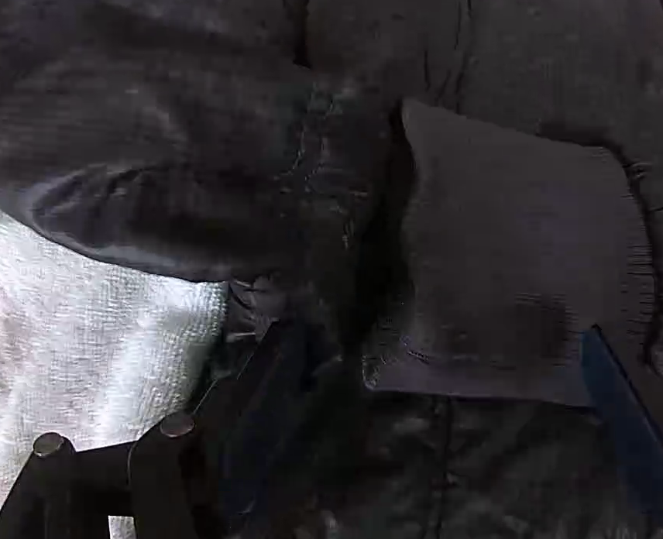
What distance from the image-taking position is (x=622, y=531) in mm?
112

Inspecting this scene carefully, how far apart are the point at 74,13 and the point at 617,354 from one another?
0.177m

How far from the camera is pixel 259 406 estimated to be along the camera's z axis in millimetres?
85

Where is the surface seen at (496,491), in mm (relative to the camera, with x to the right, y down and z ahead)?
(43, 65, 119)

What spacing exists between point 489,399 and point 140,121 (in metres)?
0.117

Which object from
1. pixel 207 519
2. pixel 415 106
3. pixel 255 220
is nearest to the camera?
pixel 207 519

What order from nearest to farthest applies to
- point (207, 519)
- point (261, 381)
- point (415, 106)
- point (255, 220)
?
point (207, 519), point (261, 381), point (255, 220), point (415, 106)

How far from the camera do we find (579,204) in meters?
0.145

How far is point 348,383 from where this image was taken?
0.414ft

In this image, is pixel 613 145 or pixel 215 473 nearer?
pixel 215 473

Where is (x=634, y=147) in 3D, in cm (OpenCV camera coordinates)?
(12.5, -4.9, 16.3)

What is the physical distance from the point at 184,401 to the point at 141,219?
0.199 feet

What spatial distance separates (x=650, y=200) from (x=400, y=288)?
0.115 m

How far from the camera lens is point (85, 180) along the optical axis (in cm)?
10.4

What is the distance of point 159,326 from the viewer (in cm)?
14.4

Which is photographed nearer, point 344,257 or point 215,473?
point 215,473

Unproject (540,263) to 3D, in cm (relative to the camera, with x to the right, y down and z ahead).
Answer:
(6.3, -0.1, 13.5)

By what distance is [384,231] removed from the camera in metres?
0.131

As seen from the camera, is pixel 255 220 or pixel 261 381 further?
pixel 255 220

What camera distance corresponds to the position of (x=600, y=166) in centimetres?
15.3

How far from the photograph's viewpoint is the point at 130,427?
0.432 ft

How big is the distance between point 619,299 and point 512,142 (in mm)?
66
